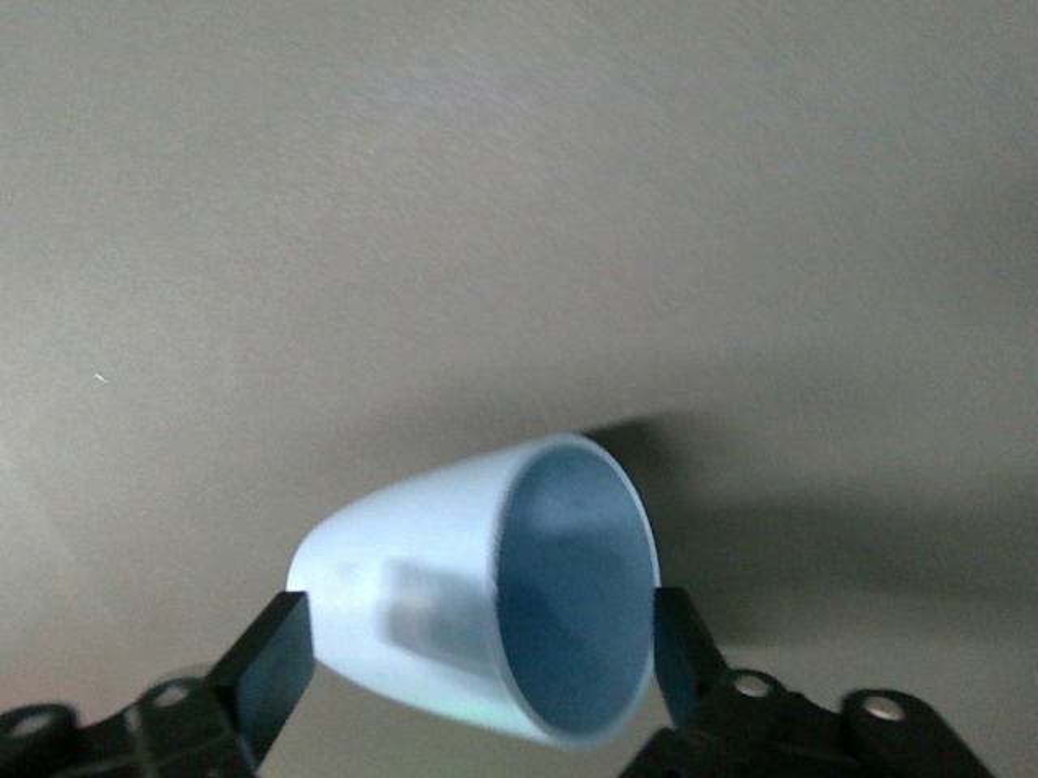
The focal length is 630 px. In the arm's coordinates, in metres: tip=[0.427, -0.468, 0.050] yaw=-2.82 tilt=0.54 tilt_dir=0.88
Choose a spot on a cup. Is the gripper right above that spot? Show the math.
Cup: pixel (480, 590)
Going straight down, the gripper lands at: (484, 633)
Error right in the image ≈ 0.007 m
Error up in the image ≈ 0.025 m
Image right, in the arm's axes = (cos(yaw), sin(yaw)) = (cos(-2.82), sin(-2.82)) = (-0.949, -0.316)
Image up, in the arm's axes = (-sin(yaw), cos(yaw)) = (0.316, -0.949)
Move = error right * image right + error up * image up = 0.007 * (-0.949, -0.316) + 0.025 * (0.316, -0.949) = (0.001, -0.026) m
Target = tip + move = (0.427, -0.468) + (0.001, -0.026) = (0.428, -0.494) m
Length of the move = sqrt(0.001^2 + (-0.026)^2) = 0.026 m
Lined up (within 0.02 m)? 0.026 >= 0.02, so no
